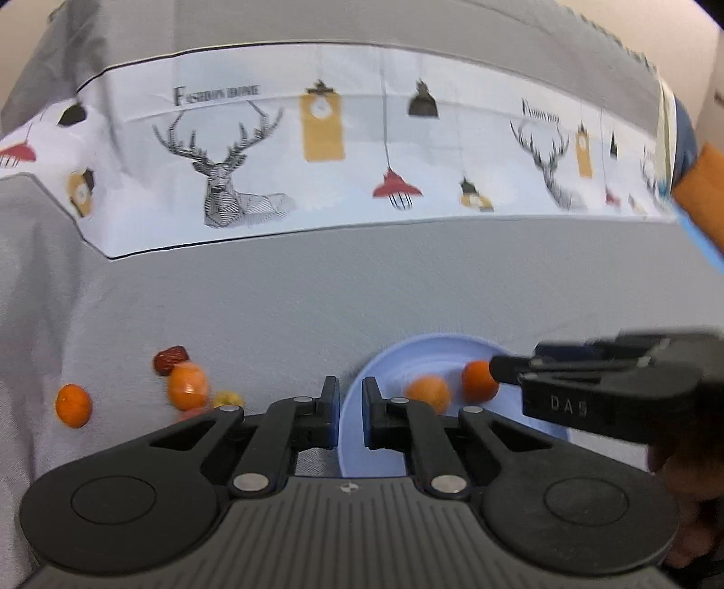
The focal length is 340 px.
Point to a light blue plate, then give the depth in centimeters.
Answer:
(434,349), 29.4 centimeters

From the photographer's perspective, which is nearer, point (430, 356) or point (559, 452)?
point (559, 452)

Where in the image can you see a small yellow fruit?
(228, 399)

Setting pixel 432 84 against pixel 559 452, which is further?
pixel 432 84

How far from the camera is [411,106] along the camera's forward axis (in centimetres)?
47.2

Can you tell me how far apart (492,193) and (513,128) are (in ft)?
0.530

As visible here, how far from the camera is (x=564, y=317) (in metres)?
0.365

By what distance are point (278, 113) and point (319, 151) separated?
0.088 metres

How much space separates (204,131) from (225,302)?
10.89 inches

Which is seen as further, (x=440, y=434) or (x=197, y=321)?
(x=197, y=321)

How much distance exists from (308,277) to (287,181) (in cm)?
17.6

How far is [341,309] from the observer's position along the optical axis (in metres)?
0.339

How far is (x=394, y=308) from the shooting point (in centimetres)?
34.8

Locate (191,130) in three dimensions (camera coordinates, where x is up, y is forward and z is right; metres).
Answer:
(0.252, 0.402, -0.235)

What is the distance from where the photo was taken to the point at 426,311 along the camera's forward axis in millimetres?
348

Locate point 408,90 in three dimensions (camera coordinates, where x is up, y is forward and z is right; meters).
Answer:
(0.344, 0.460, 0.090)

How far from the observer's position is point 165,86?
0.353 meters

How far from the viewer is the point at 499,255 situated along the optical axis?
0.428 metres

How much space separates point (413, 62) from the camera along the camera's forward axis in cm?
44.2

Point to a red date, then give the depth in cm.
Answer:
(170, 359), 25.8 cm
